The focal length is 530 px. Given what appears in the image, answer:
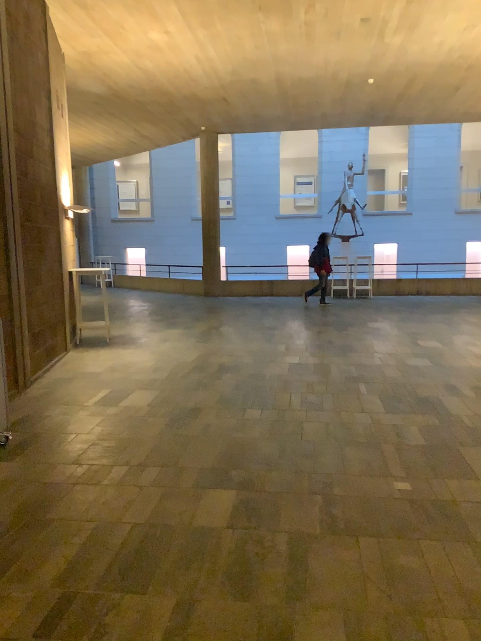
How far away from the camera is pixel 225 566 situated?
254 centimetres

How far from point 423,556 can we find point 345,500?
629 mm

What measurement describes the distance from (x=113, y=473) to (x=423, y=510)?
1.98 metres

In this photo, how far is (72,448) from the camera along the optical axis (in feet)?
13.2

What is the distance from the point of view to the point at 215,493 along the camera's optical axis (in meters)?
3.30

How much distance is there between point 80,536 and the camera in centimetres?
282

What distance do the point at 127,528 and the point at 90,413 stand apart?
209cm

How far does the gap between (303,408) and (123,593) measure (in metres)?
2.82

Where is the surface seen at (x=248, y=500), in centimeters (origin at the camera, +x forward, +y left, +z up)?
(320, -5, -113)

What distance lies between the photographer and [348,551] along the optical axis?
2.65m

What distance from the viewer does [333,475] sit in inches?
139

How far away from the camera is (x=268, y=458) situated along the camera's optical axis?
3.83 m

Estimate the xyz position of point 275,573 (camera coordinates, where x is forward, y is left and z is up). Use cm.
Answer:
(248, -17, -121)

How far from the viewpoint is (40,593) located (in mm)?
2371

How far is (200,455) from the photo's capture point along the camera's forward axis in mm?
3885

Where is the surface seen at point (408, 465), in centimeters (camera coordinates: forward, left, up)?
(365, -116, -105)
